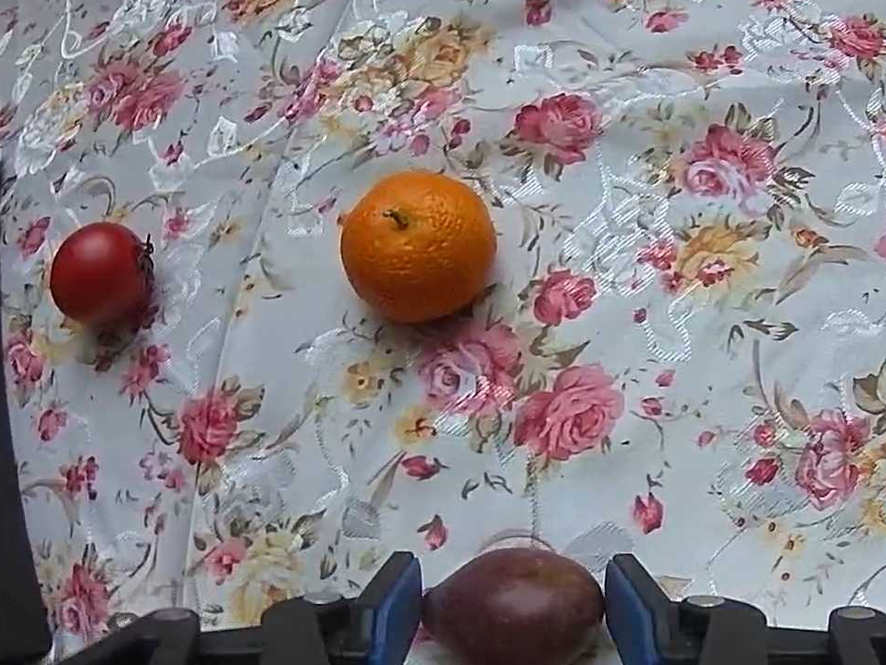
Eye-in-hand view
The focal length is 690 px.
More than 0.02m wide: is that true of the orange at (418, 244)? yep
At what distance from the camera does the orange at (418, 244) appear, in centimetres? In camera coordinates, the orange at (418, 244) has a depth of 16.3cm.
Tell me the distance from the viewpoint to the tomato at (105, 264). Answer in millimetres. The tomato at (105, 264) appears at a camera distance of 179mm.
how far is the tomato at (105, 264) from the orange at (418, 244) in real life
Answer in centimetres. Taking depth into account, the orange at (418, 244) and the tomato at (105, 264) are 10.1cm apart.
